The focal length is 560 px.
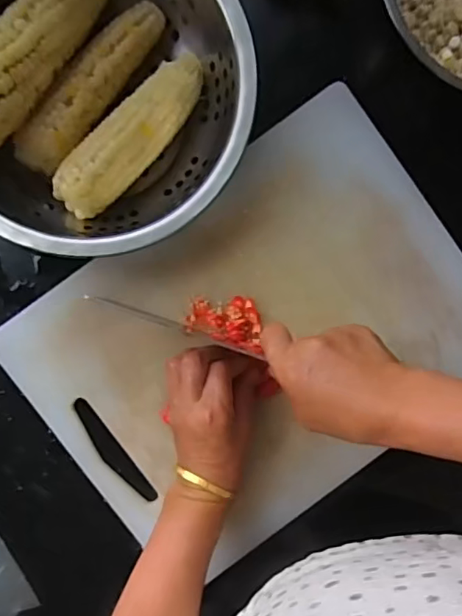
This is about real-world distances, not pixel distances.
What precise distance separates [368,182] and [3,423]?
1.297ft

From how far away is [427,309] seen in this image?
1.648 feet

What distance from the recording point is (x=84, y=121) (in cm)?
49.7

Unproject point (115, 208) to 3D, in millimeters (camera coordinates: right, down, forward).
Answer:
(-103, -86, 520)

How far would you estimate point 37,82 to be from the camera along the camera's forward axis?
471 mm

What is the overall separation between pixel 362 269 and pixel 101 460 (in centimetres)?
29.3

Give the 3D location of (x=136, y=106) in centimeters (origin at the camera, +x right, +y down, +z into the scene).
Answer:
(-7.6, -16.1, 48.4)

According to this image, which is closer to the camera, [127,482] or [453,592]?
[453,592]

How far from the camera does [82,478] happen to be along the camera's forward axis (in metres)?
0.495

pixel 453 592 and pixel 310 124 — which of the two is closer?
pixel 453 592

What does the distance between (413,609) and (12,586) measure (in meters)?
0.426

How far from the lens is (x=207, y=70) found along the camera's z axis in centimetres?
51.1

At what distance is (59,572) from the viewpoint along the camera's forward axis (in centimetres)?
50.5

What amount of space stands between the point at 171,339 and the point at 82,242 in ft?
0.361

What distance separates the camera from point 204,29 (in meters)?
0.495

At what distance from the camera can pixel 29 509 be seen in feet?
1.678

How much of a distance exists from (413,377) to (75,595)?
1.211 ft

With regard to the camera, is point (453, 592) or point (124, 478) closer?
point (453, 592)

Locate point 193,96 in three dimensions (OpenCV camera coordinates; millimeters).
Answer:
(-31, -177, 507)

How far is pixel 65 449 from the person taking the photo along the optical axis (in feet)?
1.621

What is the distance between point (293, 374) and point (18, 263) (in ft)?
0.948
